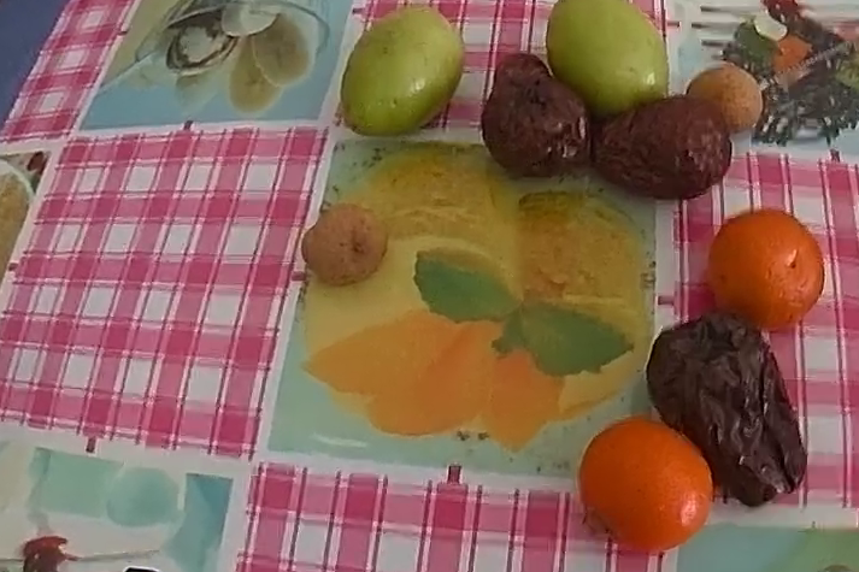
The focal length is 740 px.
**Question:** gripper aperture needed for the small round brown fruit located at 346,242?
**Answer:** 2.6 cm

